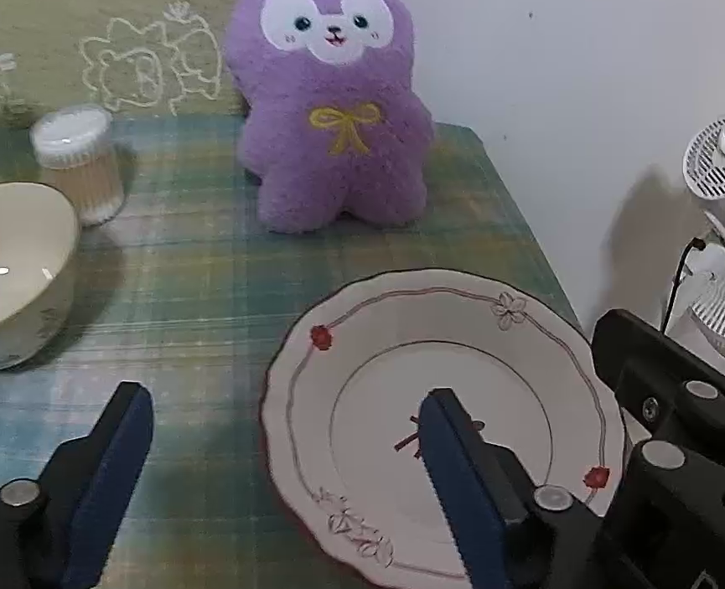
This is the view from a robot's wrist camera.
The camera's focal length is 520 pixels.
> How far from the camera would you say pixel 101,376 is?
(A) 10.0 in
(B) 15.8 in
(A)
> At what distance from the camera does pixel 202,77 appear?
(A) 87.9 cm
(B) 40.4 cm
(B)
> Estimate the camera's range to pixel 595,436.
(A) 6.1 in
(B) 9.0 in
(B)
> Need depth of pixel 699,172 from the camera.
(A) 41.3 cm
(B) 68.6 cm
(A)
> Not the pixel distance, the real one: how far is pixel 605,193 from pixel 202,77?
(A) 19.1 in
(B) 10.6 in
(A)
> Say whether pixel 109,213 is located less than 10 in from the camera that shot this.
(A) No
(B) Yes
(A)
